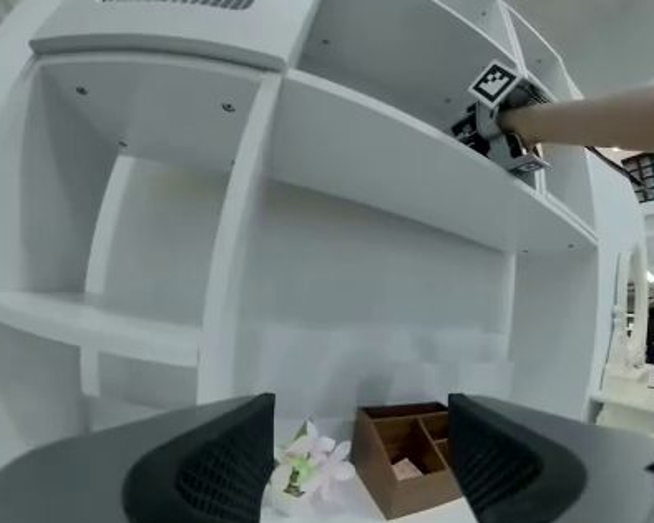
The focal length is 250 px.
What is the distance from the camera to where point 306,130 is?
288 millimetres

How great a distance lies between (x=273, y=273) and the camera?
46.6cm

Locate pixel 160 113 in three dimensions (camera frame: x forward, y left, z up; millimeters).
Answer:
(252, 200, 175)

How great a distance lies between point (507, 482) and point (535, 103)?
40.7 cm

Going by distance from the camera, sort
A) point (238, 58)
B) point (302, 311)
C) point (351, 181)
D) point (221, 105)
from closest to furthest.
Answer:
point (238, 58)
point (221, 105)
point (351, 181)
point (302, 311)

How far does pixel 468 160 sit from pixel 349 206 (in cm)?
27.0

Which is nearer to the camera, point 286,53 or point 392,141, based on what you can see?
point 286,53

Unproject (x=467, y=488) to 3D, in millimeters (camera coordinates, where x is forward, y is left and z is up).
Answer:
(58, -46, -78)

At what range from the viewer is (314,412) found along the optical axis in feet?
1.50

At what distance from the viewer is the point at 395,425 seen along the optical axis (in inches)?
14.64

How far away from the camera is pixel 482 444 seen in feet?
0.18

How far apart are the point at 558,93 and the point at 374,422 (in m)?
0.97

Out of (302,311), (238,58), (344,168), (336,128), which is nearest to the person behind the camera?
(238,58)

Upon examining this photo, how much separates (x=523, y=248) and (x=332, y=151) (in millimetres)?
557

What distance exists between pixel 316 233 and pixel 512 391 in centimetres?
66.2

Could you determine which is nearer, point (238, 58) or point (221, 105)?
point (238, 58)

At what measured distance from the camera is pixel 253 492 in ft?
0.22

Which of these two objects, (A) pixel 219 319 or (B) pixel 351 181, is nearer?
(A) pixel 219 319

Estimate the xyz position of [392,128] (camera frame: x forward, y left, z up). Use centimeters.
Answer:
(25.5, -7.0, 14.8)

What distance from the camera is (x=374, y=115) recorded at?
0.790ft

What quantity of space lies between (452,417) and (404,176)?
0.34 meters

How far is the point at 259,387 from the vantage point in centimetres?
44.3

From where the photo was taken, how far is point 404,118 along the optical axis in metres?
0.24
